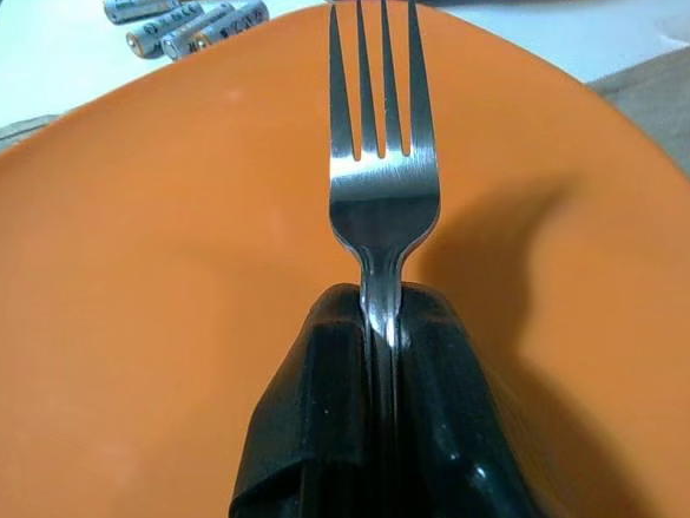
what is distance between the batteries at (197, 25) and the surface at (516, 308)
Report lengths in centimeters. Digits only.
23.7

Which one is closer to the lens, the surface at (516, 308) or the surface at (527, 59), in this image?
surface at (516, 308)

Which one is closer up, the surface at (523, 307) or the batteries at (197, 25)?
surface at (523, 307)

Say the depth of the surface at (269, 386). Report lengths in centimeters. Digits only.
7.1

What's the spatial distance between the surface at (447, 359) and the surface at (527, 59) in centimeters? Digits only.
14.2

